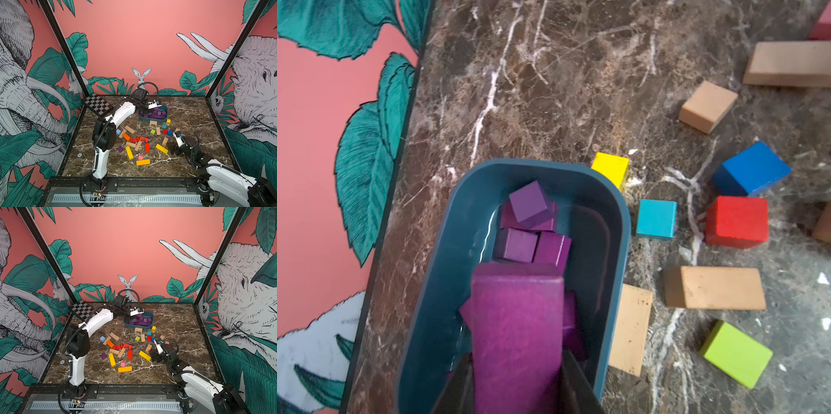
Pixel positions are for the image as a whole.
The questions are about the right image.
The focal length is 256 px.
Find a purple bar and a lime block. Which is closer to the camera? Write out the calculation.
Purple bar: at (517, 311), depth ≈ 8.3 cm
Lime block: at (736, 353), depth ≈ 17.9 cm
Comparison: 8.3 < 17.9
Closer: purple bar
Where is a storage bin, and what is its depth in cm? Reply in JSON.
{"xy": [619, 220], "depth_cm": 19.1}
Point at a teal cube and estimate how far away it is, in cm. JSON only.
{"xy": [657, 218], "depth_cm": 22.0}
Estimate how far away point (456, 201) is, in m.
0.25
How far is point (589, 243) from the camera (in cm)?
25.1
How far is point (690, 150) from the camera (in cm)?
23.6
